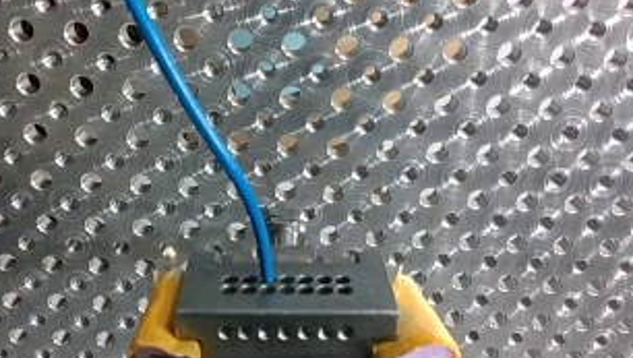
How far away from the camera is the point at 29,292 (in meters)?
0.273

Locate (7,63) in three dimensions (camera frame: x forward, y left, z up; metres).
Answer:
(0.232, 0.117, 0.044)

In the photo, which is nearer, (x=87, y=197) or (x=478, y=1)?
(x=478, y=1)

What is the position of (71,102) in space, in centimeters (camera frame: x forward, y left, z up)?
(24.0, 9.6, 3.0)

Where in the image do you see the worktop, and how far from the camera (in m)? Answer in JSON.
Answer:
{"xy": [563, 96], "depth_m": 0.250}

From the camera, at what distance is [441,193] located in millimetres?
264

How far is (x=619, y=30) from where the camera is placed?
24.1 cm

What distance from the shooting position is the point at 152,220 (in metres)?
0.262

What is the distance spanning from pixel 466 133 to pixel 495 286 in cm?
7.5

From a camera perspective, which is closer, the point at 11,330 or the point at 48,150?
the point at 48,150

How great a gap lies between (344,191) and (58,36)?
0.415ft

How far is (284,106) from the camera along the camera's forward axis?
245 millimetres

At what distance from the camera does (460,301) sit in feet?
0.940

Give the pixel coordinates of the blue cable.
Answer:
[185,96]

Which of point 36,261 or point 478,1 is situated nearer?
point 478,1

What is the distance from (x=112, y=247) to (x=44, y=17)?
0.098m

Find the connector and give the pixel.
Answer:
(286, 299)

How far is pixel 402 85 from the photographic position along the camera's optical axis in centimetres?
24.5

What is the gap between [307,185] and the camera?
259mm

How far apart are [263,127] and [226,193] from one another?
33 millimetres
